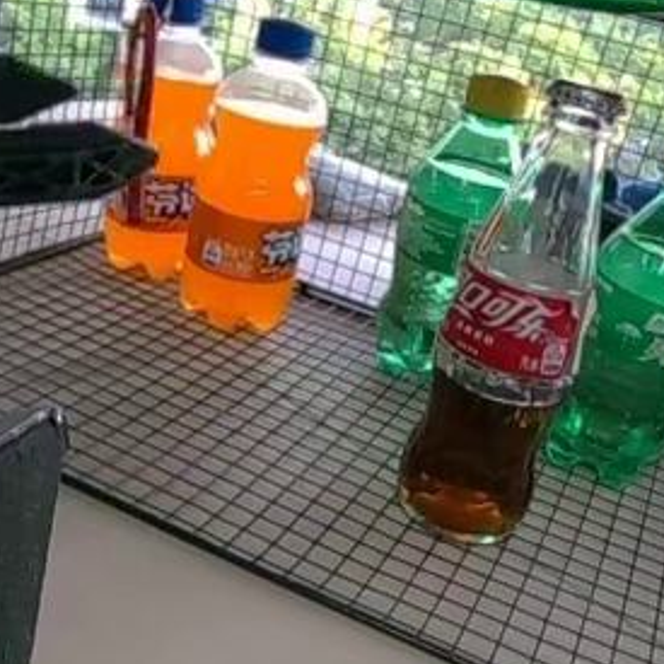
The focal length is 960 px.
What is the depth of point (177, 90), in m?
0.499
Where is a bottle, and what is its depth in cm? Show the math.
Position in the image: (505, 356)
Endpoints: (450, 540), (586, 87)
Apparent size = √((586 − 450)² + (540 − 87)²) = 473 px
Physical size ≈ 17.6 cm
Depth = focal length × physical size / apparent size = 960 × 17.6 / 473 = 35.7 cm
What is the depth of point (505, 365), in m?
0.344
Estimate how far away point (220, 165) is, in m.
0.465
